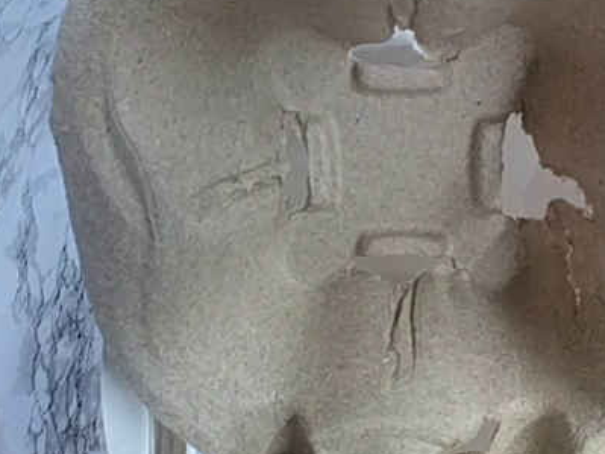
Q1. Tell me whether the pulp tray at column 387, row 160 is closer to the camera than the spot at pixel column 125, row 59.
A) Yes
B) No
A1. B

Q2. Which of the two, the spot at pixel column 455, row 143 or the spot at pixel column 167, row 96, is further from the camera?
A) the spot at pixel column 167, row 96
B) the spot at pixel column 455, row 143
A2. B

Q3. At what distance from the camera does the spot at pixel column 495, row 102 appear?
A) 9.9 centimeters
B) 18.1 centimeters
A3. A

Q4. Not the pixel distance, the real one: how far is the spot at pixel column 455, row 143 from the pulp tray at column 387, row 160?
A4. 1.5 centimeters

